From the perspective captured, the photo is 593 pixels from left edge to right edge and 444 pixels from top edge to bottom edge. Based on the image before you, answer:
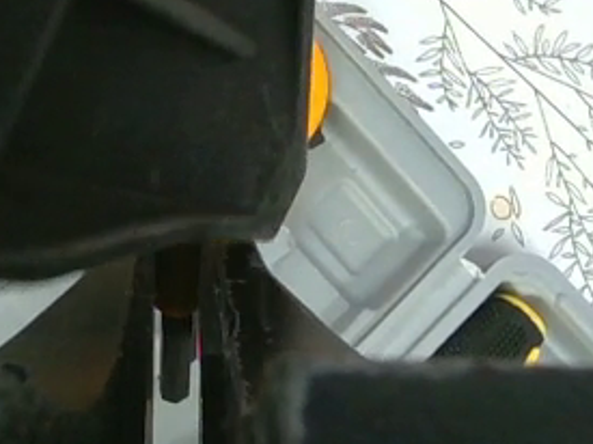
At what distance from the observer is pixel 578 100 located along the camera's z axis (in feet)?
0.964

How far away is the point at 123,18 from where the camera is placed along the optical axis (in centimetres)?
6.1

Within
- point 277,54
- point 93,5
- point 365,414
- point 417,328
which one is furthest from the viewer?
point 417,328

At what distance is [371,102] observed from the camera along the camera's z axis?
25.1 cm

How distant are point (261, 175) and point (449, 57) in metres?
0.201

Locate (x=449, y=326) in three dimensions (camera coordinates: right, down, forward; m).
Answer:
(0.042, 0.028, 0.247)

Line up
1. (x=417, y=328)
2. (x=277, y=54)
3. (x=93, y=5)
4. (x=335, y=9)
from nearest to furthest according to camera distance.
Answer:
(x=93, y=5) < (x=277, y=54) < (x=417, y=328) < (x=335, y=9)

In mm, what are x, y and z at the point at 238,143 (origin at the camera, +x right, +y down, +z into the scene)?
(-6, -8, 88)

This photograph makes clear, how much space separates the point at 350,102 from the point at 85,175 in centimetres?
19.0

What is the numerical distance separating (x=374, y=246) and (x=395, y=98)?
46 mm

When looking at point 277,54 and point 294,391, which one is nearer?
point 294,391

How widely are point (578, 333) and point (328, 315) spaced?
7.2 cm

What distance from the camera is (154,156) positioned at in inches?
2.90

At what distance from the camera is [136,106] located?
6.9 cm

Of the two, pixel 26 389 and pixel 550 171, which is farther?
pixel 550 171

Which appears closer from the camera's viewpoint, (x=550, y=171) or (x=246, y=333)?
(x=246, y=333)

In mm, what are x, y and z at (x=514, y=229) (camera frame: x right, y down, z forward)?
(68, 1, 283)

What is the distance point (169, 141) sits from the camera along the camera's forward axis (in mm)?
75

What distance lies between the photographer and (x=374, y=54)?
0.906 ft

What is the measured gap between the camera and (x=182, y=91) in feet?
0.243

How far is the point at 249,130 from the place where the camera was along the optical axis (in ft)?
0.292

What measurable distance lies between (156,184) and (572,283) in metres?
0.204
